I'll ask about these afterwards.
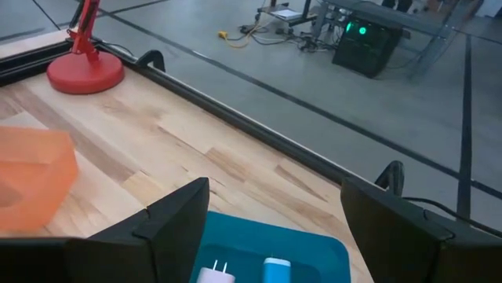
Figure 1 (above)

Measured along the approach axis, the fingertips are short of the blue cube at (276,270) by 13 cm.
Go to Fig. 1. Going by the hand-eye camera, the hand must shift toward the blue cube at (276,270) down.
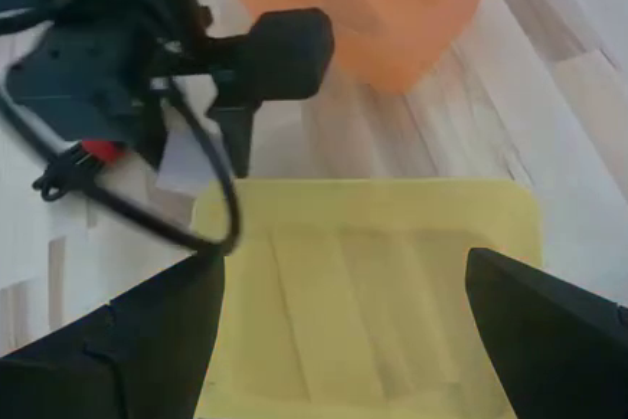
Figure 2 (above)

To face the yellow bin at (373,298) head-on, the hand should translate 3 cm right and 12 cm down.
